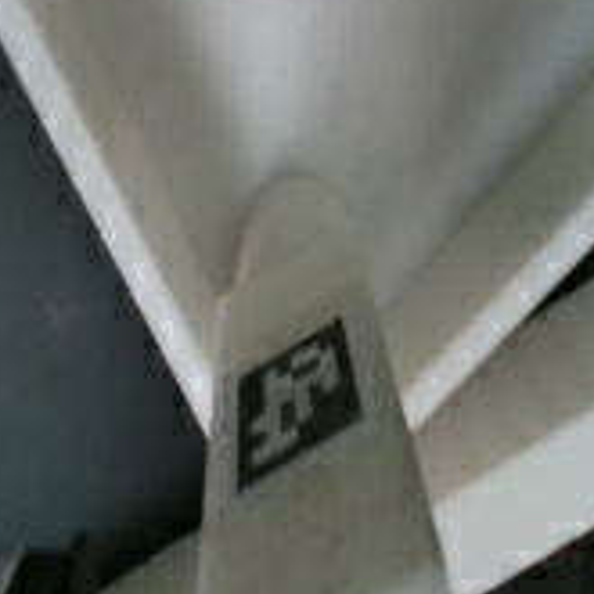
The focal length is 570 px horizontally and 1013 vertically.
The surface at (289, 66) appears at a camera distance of 5 inches.
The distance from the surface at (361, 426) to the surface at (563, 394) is 3 inches.
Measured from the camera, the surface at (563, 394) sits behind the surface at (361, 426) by 2 inches.
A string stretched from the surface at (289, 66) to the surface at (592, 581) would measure 4 inches.
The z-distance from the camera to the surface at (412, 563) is 3 inches.
